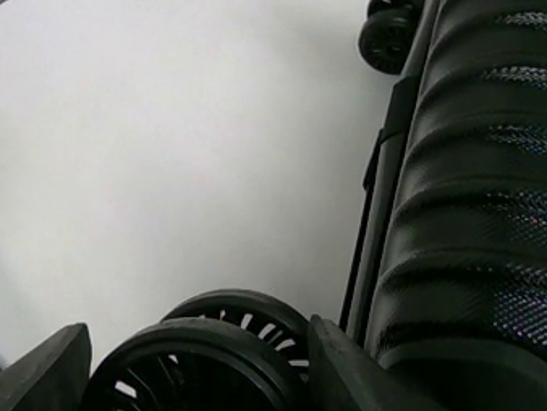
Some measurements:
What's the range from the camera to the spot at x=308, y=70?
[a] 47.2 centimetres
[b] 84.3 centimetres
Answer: a
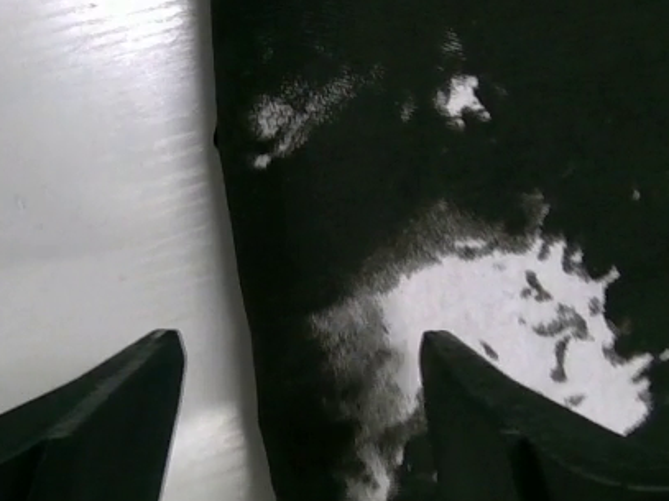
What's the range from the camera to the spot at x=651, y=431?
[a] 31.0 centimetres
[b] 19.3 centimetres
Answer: b
